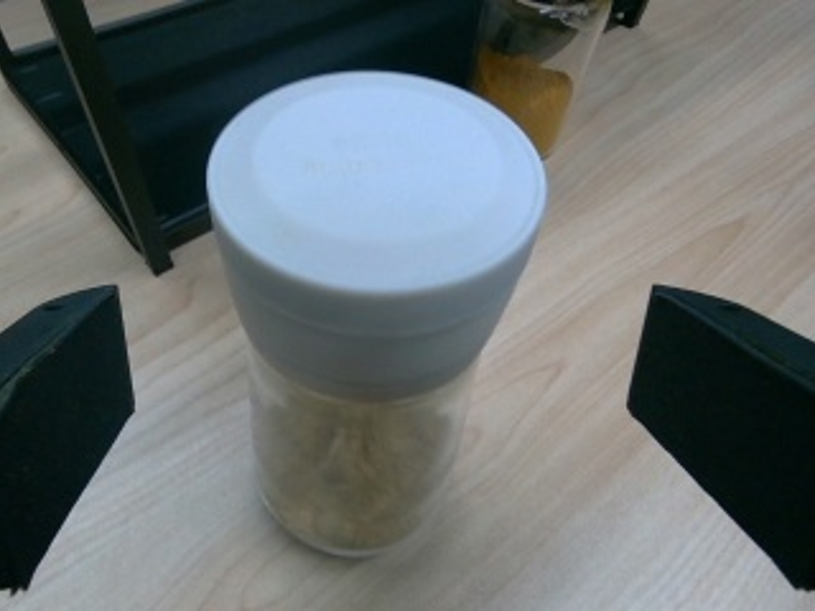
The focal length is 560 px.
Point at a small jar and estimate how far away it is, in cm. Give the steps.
Location: (541, 34)
Endpoints: (480, 38), (579, 79)
Span in the image = √((579 − 480)² + (79 − 38)²) = 107 px
Real span ≈ 5.2 cm
Distance from the camera = focal length × real span ÷ span in the image = 560 × 5.2 ÷ 107 = 27.2 cm
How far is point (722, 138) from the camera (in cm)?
31.2
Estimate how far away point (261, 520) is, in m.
0.175
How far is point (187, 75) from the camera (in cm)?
33.0
